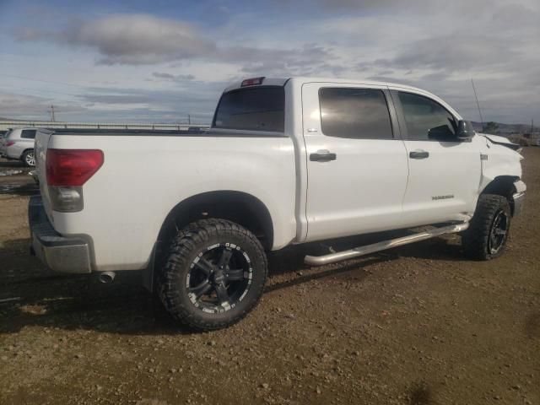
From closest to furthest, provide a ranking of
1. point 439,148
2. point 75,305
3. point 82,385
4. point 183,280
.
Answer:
1. point 82,385
2. point 183,280
3. point 75,305
4. point 439,148

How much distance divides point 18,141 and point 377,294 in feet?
60.2

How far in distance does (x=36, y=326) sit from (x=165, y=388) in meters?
1.41

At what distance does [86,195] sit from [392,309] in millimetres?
2678

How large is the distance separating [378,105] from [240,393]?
9.62ft

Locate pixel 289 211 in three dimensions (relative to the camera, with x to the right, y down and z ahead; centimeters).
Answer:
(16, 7, 360)

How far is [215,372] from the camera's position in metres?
2.88

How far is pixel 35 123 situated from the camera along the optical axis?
129ft

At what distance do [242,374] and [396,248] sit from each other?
3495mm

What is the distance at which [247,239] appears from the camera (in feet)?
11.1

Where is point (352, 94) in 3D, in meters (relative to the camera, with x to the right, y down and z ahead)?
(0.77, -1.01, 4.14)

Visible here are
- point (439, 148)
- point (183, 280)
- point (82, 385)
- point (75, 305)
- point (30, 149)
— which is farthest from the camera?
point (30, 149)

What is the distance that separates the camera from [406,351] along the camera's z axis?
3.17 m

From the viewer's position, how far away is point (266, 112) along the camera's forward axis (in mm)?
4188

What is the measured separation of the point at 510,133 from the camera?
43719 mm

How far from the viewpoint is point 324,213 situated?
3785 millimetres

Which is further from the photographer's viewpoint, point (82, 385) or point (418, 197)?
point (418, 197)

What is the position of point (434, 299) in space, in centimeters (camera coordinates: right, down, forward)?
(154, 91, 412)

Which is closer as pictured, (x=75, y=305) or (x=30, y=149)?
(x=75, y=305)

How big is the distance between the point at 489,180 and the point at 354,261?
1.80 meters

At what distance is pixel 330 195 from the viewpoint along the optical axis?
376 centimetres

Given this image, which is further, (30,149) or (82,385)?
(30,149)

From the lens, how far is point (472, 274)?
4.83 metres
